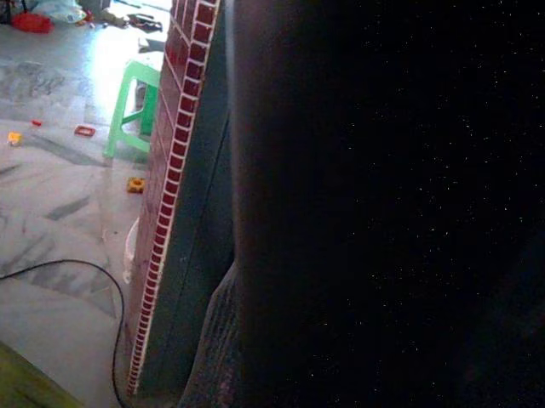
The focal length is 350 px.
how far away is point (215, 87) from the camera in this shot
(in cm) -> 35.2 cm.
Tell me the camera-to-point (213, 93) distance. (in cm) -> 35.6 cm.
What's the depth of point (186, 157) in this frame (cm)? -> 40.2 cm.
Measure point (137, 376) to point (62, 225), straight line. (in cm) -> 58.9 cm.
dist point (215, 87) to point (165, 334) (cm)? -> 48.5 cm.
